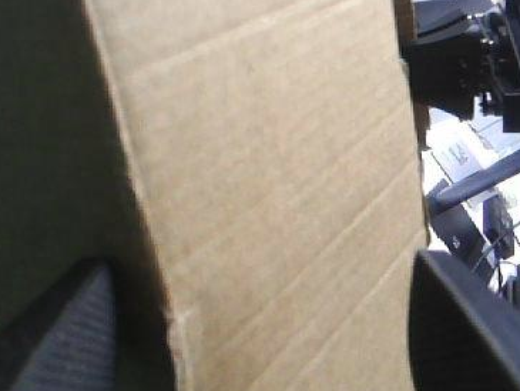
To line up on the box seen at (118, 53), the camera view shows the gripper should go up.
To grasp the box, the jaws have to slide left.
